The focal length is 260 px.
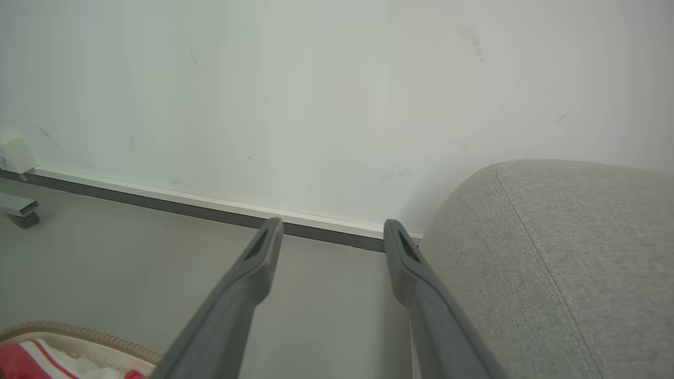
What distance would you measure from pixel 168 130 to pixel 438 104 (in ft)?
1.661

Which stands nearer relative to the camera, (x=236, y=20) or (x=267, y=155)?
(x=236, y=20)

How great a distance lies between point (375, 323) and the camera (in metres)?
0.468

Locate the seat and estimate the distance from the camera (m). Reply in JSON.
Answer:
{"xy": [569, 252], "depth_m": 0.174}

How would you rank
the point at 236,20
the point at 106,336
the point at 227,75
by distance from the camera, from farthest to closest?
the point at 227,75 → the point at 236,20 → the point at 106,336

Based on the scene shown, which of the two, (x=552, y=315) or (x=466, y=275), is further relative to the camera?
(x=466, y=275)

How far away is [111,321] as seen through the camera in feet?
1.397

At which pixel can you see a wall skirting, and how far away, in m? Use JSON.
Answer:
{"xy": [210, 202], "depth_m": 0.594}

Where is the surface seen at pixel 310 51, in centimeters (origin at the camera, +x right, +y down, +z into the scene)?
(-3.8, -23.3, 37.7)

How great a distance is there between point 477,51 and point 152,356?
541 mm

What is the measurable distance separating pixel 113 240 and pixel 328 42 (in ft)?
2.025

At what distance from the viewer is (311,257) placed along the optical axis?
0.577m

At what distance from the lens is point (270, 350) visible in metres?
0.418

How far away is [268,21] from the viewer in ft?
1.192

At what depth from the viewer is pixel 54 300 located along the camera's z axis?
442 millimetres

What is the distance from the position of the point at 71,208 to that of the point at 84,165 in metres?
0.120

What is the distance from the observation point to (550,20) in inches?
11.89

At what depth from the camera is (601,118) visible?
35.4 centimetres

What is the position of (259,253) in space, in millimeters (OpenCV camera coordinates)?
(-26, 16, 88)
